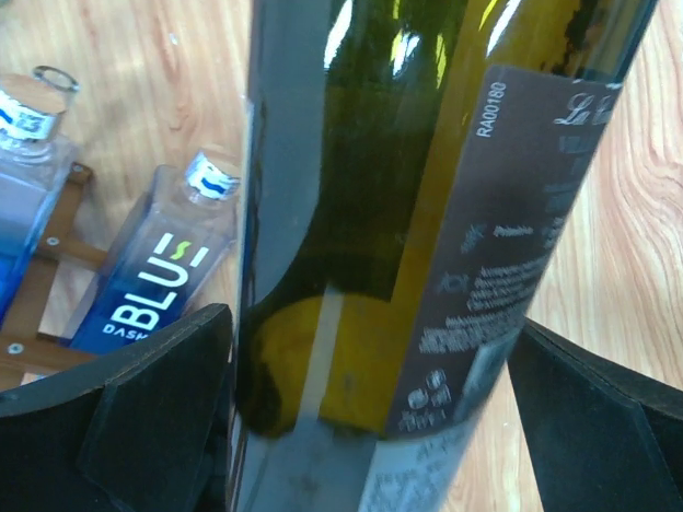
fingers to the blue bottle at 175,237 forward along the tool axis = 124 mm
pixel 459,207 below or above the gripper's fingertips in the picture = above
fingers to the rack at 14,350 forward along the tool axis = 61 mm
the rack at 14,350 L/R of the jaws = left
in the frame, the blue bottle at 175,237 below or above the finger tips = above
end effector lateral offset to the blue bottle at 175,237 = left by 127 mm
